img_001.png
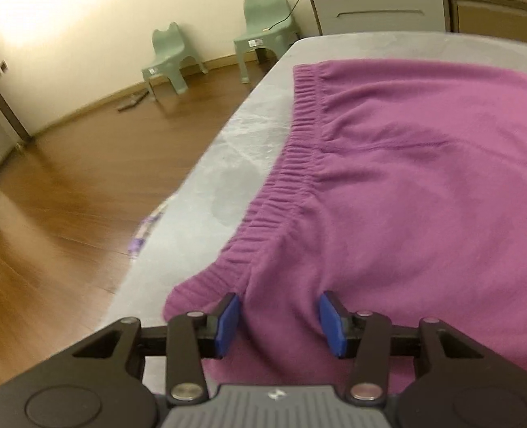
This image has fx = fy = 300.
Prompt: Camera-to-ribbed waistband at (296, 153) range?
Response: about 22.5 cm

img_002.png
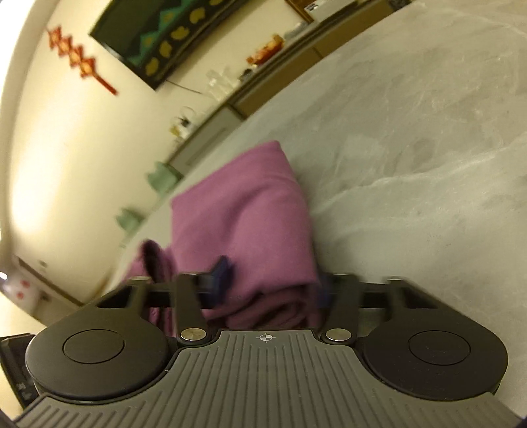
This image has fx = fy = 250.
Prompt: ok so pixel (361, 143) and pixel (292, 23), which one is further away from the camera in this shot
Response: pixel (292, 23)

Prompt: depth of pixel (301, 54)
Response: about 105.3 cm

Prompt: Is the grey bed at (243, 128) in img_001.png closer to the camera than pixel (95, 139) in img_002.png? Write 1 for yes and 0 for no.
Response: 1

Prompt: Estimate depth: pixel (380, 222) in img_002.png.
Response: about 16.2 cm

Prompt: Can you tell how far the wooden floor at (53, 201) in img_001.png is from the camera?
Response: about 153.0 cm

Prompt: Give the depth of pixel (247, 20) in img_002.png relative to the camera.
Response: about 119.1 cm

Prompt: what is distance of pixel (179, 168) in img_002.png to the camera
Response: about 151.9 cm

